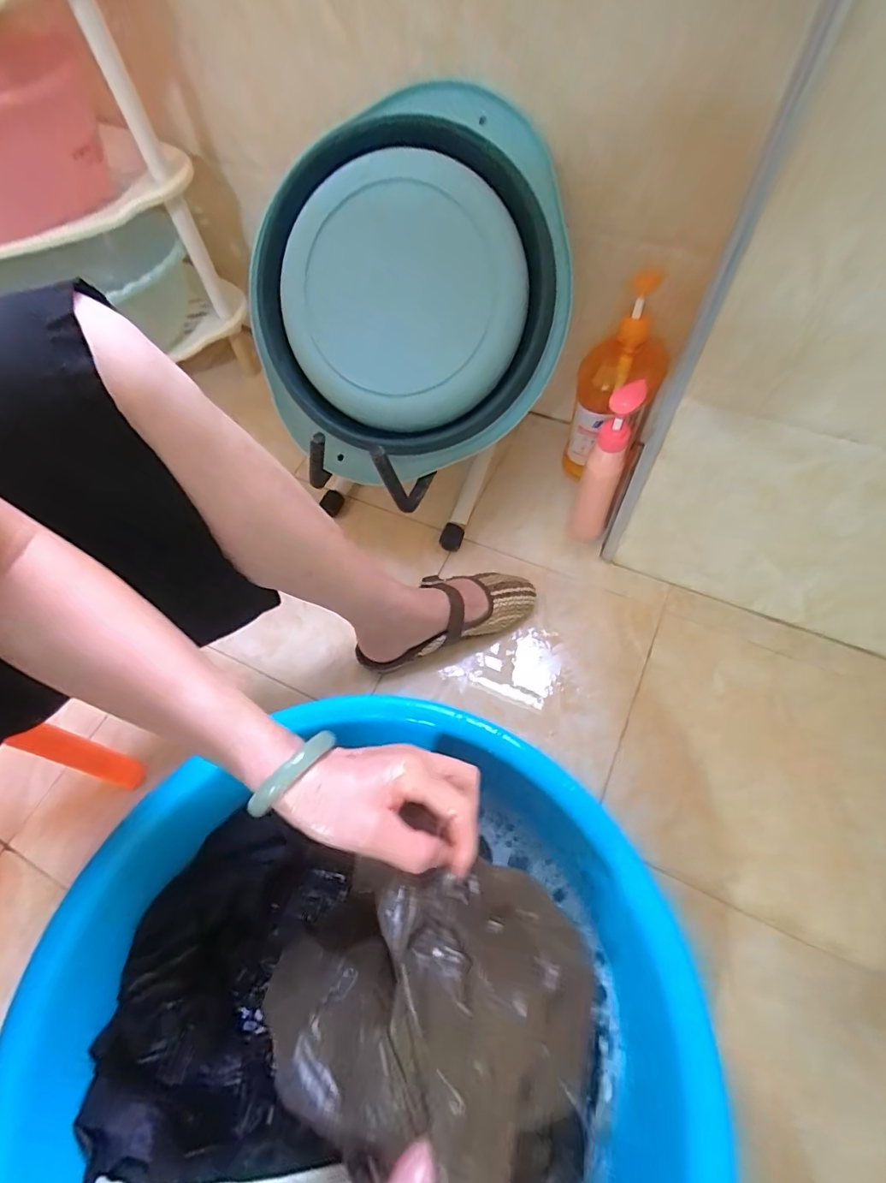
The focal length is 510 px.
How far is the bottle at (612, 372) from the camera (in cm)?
68.5
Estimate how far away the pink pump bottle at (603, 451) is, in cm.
65.1
